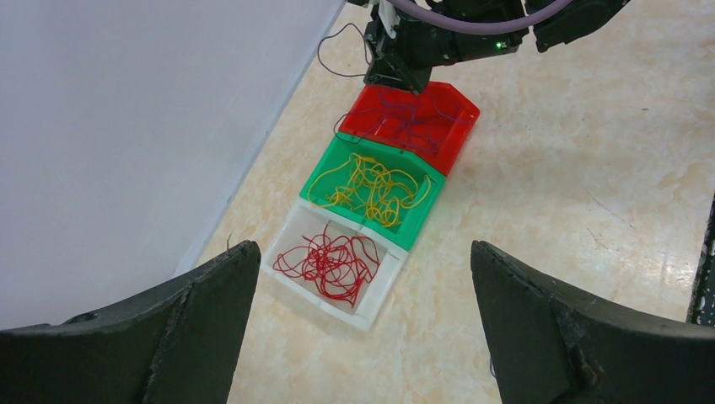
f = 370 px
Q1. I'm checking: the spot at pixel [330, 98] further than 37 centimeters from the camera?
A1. yes

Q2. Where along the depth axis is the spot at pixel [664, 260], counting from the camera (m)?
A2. It's about 0.40 meters away.

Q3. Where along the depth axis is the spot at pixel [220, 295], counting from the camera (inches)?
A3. Its depth is about 4 inches.

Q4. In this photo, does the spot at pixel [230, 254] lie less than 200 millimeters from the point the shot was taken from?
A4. yes

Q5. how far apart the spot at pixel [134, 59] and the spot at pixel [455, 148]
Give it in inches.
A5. Best guess: 20 inches.

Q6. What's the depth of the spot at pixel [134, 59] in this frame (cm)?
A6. Around 55 centimeters.

